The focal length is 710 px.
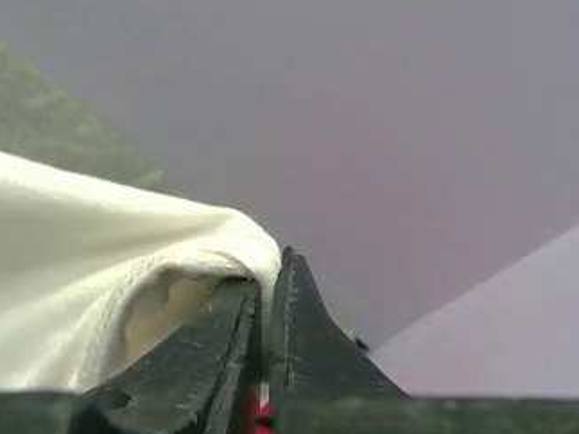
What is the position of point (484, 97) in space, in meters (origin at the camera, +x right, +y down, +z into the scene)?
(0.188, -0.115, 0.673)

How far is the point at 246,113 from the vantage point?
0.78 metres

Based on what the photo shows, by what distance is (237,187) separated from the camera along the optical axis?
33.48 inches

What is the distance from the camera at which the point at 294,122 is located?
2.515ft

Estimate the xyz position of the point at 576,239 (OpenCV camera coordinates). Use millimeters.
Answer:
(291, 22, 713)

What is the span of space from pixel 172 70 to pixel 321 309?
70.4 cm

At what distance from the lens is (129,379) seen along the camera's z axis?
0.08m

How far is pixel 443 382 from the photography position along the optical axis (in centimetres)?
74.6

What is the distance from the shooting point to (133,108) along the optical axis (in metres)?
0.83

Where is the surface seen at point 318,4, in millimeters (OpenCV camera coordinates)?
(28, -205, 672)

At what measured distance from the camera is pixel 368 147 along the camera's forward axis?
75.5 centimetres

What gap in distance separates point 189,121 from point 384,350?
0.38m

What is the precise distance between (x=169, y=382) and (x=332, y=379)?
0.061 feet

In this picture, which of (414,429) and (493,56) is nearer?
(414,429)

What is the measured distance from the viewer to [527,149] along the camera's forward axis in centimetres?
69.2

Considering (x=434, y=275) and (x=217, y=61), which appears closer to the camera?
(x=217, y=61)

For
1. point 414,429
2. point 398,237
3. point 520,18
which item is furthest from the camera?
point 398,237

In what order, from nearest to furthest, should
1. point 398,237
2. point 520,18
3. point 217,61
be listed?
point 520,18 → point 217,61 → point 398,237

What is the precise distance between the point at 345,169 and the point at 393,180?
0.180 ft

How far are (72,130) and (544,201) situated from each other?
52.6 centimetres

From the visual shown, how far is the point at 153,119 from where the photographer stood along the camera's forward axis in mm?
828

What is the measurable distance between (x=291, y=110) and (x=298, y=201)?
0.406 ft
